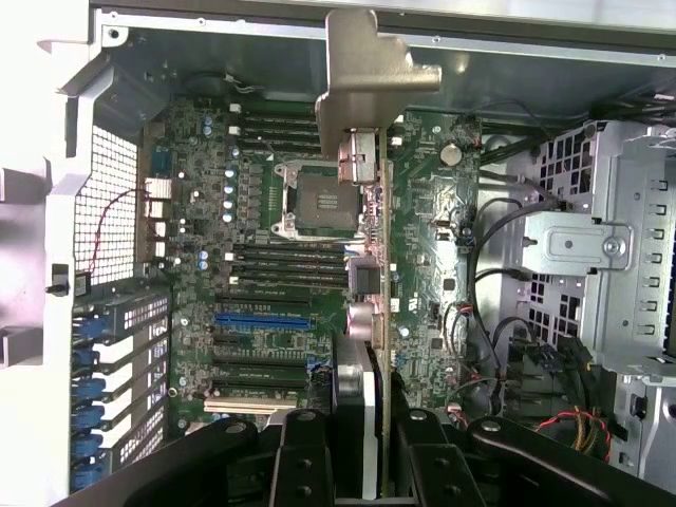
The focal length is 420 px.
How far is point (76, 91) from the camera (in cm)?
25.0
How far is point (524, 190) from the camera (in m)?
0.409
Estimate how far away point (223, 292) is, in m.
0.394
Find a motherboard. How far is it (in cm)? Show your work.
Position in the image: (268, 235)
Edges: (164, 267), (472, 241)
Span in the image = √((472 - 164)² + (267 - 241)²) = 309 px
Physical span ≈ 29.0 cm
Depth = focal length × physical span / span in the image = 420 × 29.0 / 309 = 39.4 cm
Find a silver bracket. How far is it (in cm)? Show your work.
Position in the image: (564, 243)
Edges: (524, 241), (629, 248)
Span in the image = √((629 - 524)² + (248 - 241)²) = 105 px
Physical span ≈ 8.4 cm
Depth = focal length × physical span / span in the image = 420 × 8.4 / 105 = 33.6 cm
